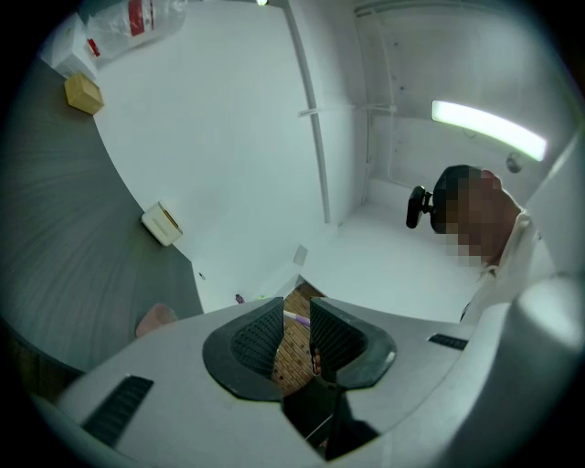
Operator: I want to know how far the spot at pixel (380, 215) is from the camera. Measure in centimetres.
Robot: Depth: 171.2 cm.
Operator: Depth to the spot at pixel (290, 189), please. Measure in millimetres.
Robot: Looks like 1070 mm.
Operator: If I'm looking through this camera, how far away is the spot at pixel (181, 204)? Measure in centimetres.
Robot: 63.5 cm or so.
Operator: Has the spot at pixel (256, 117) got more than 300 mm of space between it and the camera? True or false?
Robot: True.
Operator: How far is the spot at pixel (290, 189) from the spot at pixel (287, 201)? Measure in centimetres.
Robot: Looks like 9.9 cm.
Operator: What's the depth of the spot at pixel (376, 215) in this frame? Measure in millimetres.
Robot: That's 1737 mm.
